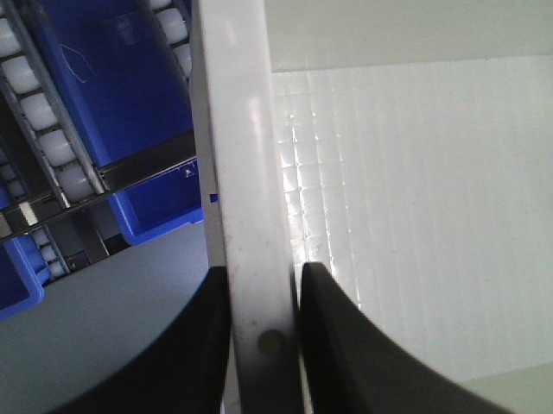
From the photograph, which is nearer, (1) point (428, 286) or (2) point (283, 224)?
(2) point (283, 224)

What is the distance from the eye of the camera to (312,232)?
318 mm

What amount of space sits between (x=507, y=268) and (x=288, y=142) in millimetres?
213

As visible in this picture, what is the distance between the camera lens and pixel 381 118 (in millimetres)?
341

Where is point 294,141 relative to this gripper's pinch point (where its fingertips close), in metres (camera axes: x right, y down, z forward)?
(0.021, -0.064, 0.198)

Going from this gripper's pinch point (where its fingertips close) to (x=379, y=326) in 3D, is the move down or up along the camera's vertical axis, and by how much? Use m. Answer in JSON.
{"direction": "down", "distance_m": 0.076}

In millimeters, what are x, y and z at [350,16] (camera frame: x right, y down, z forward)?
(46, -93, 232)

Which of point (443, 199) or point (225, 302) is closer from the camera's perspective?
point (225, 302)

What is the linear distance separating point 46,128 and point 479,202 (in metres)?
0.39

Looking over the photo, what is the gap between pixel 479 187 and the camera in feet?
1.17

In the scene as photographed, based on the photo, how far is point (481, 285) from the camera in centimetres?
34.8

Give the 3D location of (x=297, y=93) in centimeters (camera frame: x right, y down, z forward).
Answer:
(2.4, -7.1, 32.1)

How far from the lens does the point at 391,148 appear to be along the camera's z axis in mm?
343

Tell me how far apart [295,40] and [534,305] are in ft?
0.97

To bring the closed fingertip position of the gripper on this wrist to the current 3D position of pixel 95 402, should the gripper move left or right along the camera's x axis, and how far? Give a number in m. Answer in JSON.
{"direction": "left", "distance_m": 0.024}

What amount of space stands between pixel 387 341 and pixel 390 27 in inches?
9.17

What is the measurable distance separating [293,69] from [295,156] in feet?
0.21

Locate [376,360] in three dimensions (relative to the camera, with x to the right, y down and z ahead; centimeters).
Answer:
(1.9, 3.0, 7.4)

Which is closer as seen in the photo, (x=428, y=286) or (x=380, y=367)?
(x=380, y=367)

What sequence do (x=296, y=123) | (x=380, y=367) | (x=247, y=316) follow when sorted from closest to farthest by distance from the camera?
1. (x=380, y=367)
2. (x=247, y=316)
3. (x=296, y=123)

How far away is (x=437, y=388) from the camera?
6.5 centimetres

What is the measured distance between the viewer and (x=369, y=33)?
0.27 m

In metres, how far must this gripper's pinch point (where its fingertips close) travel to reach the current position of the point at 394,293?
0.24

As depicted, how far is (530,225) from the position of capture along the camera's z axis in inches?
14.20

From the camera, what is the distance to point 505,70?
359 millimetres

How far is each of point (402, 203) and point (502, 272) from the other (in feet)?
0.34

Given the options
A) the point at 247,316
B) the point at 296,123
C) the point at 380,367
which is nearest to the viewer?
the point at 380,367
